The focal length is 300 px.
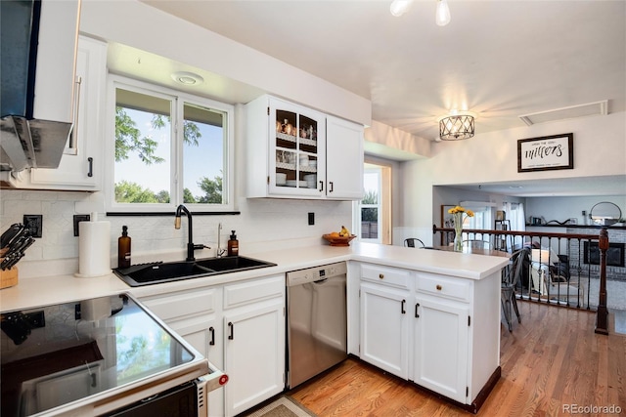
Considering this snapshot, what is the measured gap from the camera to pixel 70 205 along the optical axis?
1.72 m

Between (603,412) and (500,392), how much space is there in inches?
21.8

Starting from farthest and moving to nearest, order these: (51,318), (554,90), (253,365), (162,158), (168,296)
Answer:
1. (554,90)
2. (162,158)
3. (253,365)
4. (168,296)
5. (51,318)

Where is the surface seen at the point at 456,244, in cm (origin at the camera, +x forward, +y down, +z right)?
(343, 42, 165)

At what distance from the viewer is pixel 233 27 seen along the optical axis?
195 cm

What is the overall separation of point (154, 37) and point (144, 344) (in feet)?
5.59

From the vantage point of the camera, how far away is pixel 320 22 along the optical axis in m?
1.90

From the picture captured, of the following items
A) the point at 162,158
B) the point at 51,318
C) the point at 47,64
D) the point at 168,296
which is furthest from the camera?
the point at 162,158

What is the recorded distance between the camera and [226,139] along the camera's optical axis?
2.53 m

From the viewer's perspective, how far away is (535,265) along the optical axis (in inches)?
277

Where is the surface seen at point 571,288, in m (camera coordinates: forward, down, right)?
(7.05, 1.90, 6.12)

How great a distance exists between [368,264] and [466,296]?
723mm

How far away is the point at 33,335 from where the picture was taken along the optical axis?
89 centimetres

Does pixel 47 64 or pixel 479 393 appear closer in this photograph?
pixel 47 64

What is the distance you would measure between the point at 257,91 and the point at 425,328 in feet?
6.84

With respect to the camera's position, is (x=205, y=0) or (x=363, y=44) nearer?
(x=205, y=0)

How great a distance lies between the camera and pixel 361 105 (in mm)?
3107

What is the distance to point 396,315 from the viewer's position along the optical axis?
84.2 inches

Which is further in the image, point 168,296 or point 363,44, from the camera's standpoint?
point 363,44

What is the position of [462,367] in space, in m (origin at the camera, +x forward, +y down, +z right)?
(1.83, 0.98, 0.91)

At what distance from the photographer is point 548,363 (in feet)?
8.04

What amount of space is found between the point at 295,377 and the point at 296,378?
15 millimetres

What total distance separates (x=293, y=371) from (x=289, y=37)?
2.28 meters
